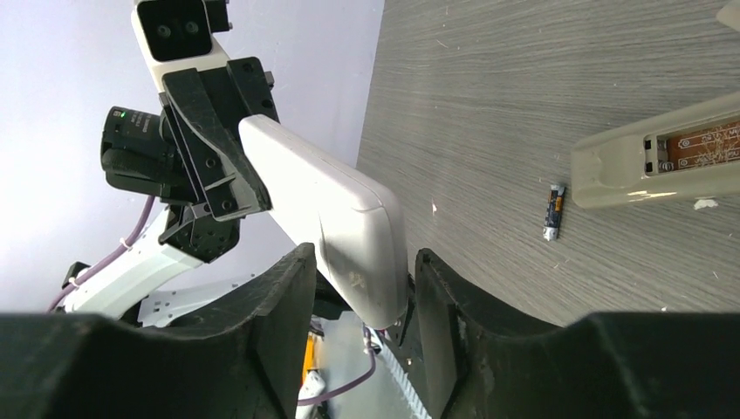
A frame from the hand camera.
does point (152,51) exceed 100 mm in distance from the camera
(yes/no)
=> yes
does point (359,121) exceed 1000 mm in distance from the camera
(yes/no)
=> no
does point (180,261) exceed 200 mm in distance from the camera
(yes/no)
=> yes
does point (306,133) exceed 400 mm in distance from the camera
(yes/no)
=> yes
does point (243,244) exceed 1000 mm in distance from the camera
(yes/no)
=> no
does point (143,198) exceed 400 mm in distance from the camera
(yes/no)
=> yes
